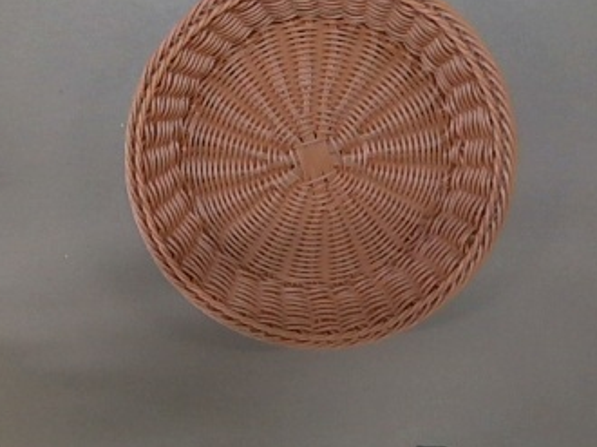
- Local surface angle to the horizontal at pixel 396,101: 3°
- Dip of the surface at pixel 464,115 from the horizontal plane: 58°
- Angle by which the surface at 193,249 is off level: 55°
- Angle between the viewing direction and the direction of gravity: 12°
